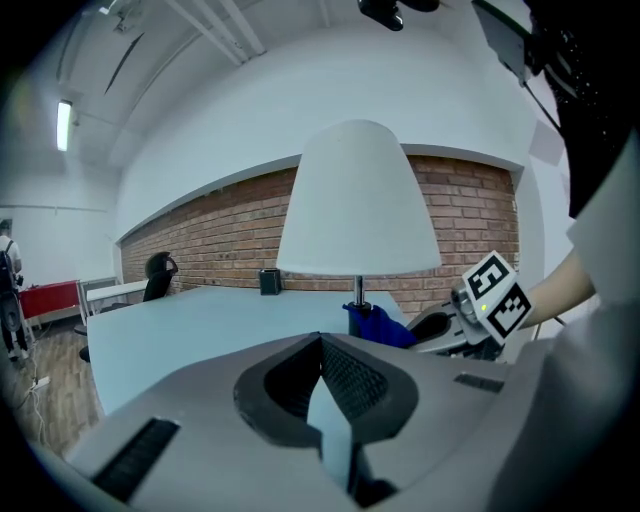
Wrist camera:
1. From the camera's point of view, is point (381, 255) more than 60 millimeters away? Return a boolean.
True
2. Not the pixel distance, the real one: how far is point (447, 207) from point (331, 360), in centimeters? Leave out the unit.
88.6
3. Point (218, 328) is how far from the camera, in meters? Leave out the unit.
0.395
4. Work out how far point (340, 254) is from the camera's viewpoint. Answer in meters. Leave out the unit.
0.122
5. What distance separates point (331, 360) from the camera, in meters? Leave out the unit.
0.090
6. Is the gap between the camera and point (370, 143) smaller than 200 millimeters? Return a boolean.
True
